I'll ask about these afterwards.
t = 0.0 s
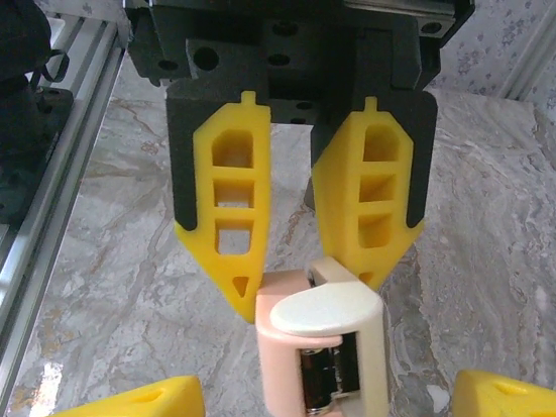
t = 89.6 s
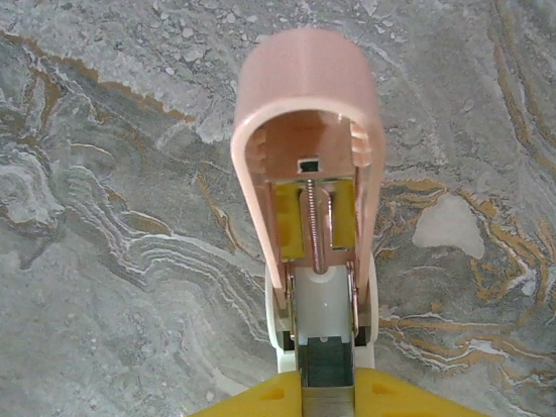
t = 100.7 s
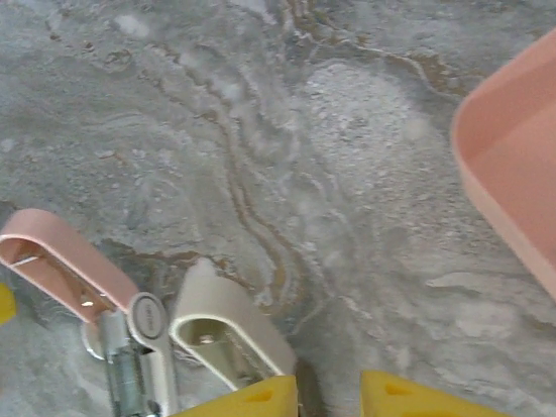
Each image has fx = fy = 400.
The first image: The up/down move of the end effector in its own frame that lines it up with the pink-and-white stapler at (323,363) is 0.014 m up.
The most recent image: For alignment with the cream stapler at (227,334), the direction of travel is left.
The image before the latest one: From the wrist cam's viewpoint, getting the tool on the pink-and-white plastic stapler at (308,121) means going up.
